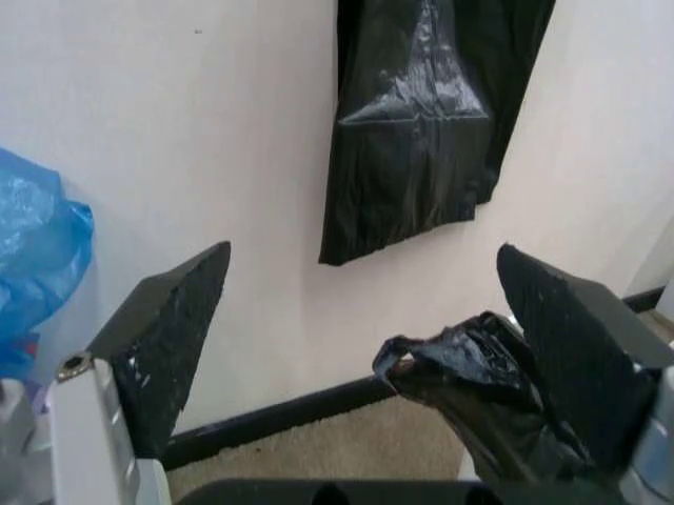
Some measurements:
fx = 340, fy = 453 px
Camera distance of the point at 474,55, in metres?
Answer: 0.454 m
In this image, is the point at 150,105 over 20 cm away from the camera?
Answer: yes
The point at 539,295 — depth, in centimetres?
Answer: 9.9 cm
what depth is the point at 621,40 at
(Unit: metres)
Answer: 0.595 m
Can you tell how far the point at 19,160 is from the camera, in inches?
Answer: 13.1 in
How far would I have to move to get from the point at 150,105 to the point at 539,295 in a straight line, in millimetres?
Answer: 396 mm
